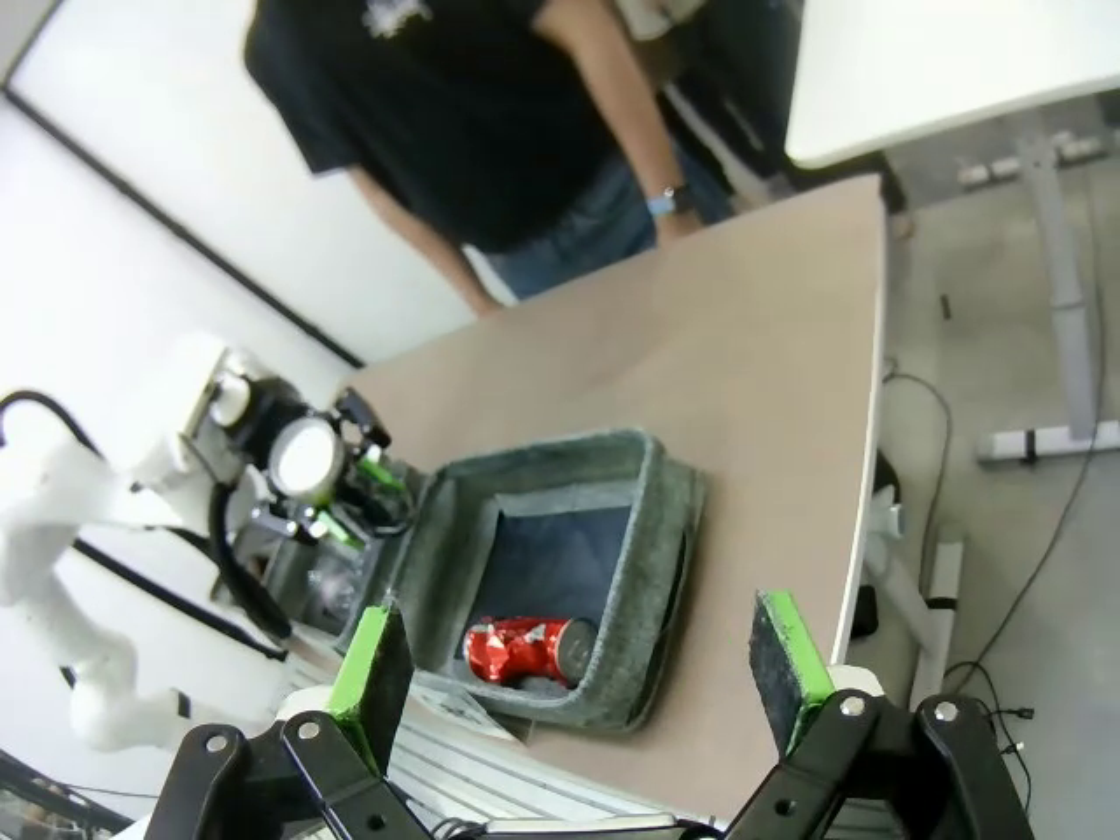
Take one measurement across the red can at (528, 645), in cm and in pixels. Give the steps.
True size ≈ 4.7 cm
Edge pixels: (527, 677), (529, 619)
Apparent size = √((529 - 527)² + (677 - 619)²) = 58 px
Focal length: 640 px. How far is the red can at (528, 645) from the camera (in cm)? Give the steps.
Distance from the camera = focal length · true size / apparent size = 640 · 4.7 / 58 = 51.9 cm
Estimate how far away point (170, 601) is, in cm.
134.3
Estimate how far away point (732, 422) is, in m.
0.535
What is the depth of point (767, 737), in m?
0.360
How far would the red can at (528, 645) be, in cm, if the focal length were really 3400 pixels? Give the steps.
Distance from the camera = focal length · true size / apparent size = 3400 · 4.7 / 58 = 275.5 cm
